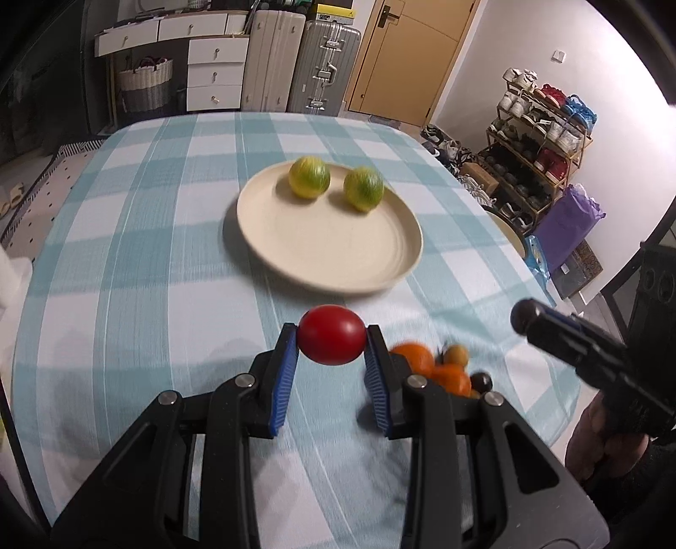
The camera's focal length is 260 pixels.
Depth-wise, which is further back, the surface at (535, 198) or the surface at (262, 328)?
The surface at (535, 198), I'd say.
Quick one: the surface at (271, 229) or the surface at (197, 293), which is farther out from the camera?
The surface at (271, 229), it's more distant.
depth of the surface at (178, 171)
33.5cm.
